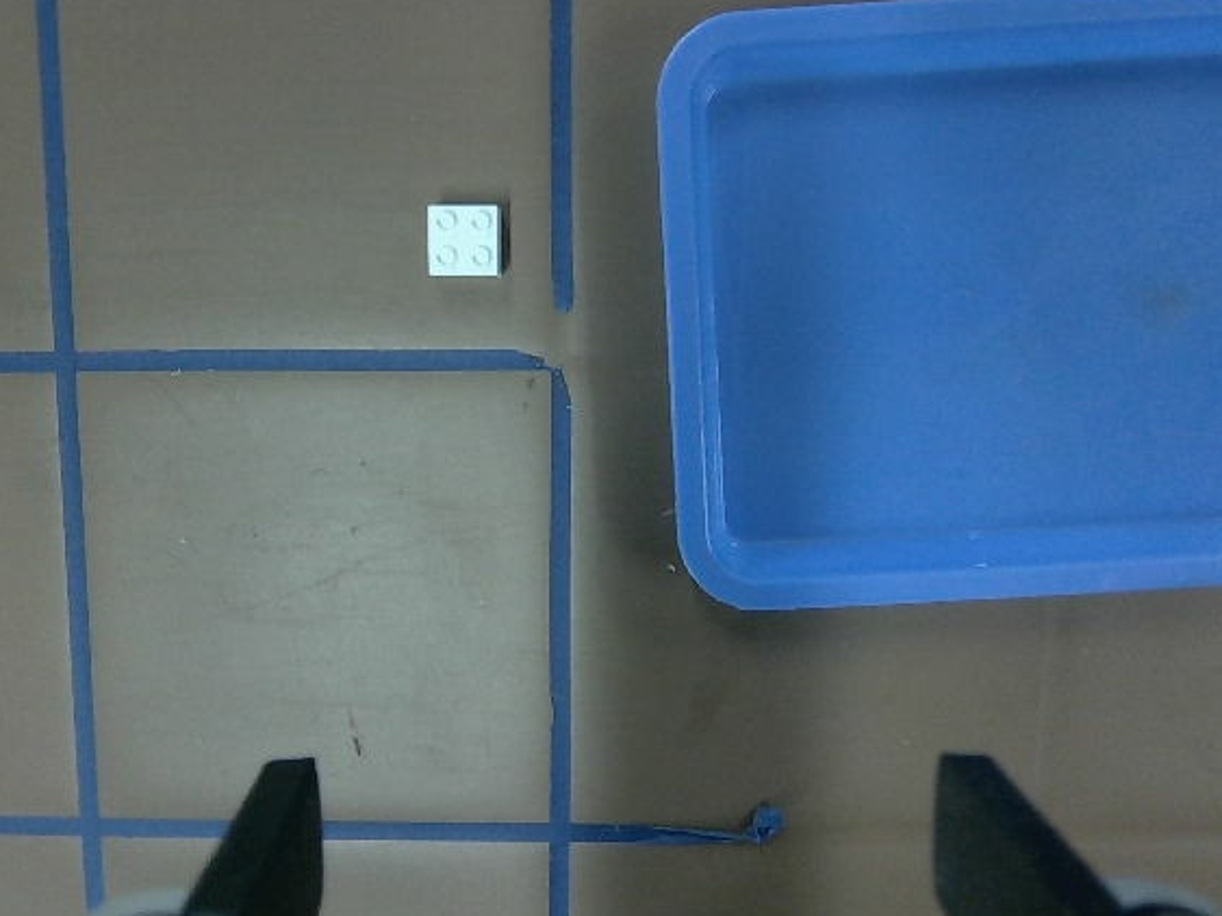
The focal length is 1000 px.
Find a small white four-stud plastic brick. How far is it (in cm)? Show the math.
Position in the image: (465, 233)
Edge pixels: (428, 239), (500, 239)
Size in the image = 500 - 428 = 72 px
Real size ~ 3.4 cm
Depth = focal length * real size / size in the image = 1000 * 3.4 / 72 = 47.2 cm
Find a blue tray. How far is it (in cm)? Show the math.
Position in the image: (956, 215)
Edge pixels: (947, 0), (977, 597)
Size in the image = sqrt((977 - 947)**2 + (597 - 0)**2) = 598 px
Real size ~ 26.3 cm
Depth = focal length * real size / size in the image = 1000 * 26.3 / 598 = 44.0 cm
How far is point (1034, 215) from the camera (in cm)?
46.6
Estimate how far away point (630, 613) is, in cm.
49.6
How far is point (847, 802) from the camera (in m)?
0.504
